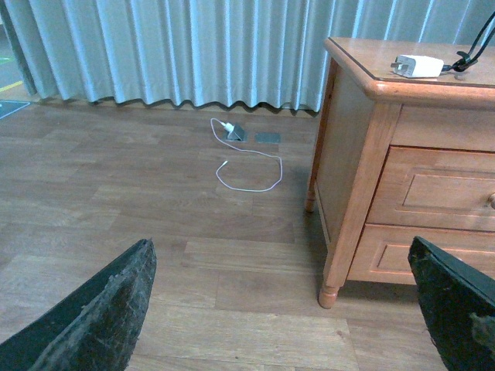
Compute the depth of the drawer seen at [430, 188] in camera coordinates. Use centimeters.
Approx. 48.1 centimeters.
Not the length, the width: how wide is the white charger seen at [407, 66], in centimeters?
Approx. 2.6 centimeters.
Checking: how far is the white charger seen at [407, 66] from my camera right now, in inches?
Approx. 15.6 inches.
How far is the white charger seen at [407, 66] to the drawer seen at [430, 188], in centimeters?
Approx. 19.8 centimeters.
